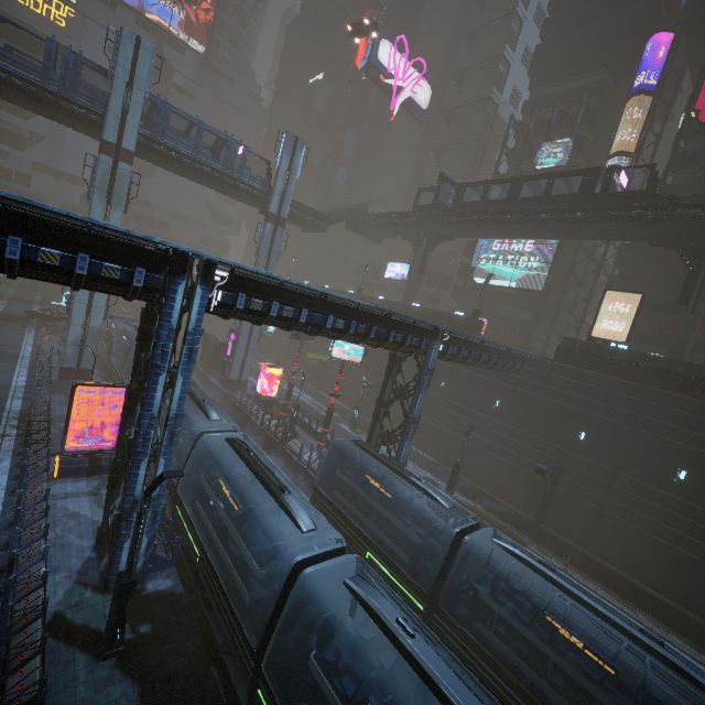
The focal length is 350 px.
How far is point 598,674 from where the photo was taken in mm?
9969

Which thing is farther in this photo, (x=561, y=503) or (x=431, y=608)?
(x=561, y=503)

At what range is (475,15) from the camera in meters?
56.0

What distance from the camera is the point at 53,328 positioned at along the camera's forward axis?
4338 cm

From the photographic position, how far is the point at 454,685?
6.72 metres

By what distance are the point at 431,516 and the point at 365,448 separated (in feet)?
14.3

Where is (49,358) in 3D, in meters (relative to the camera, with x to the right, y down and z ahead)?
(-25.57, 0.51, 29.70)

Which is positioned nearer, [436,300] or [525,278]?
[525,278]

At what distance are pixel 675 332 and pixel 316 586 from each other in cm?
3653

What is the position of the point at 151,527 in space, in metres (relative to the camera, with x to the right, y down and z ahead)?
(-7.16, 6.22, 12.56)

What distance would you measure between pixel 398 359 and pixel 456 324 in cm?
1468

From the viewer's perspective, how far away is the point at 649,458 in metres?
22.7

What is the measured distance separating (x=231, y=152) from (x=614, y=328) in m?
40.7

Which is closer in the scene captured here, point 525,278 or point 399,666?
point 399,666

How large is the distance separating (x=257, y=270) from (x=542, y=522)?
1079 inches

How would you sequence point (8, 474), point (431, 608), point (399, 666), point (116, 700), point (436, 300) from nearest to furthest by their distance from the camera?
point (399, 666) < point (116, 700) < point (431, 608) < point (8, 474) < point (436, 300)

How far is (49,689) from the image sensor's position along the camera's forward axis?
9.26 metres

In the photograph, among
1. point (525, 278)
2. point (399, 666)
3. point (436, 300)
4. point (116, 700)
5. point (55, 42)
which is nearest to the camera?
point (399, 666)

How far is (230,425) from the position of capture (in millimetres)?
30234

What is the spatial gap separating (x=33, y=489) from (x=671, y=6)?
66.0 metres

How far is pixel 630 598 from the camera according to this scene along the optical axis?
2014 cm

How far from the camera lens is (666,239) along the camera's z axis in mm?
26109

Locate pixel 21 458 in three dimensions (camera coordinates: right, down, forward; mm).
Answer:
(-16610, 5334, 17688)
